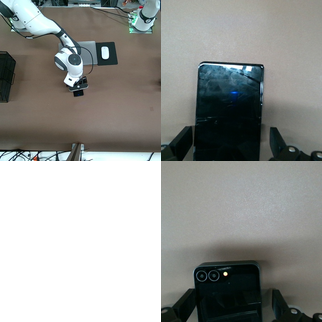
distance left right from fingers to the slab at (229,116)?
Answer: left by 0.2 cm
Camera-to-slab at (229,116) range?
A) 26.7 cm
B) 14.4 cm
Answer: B
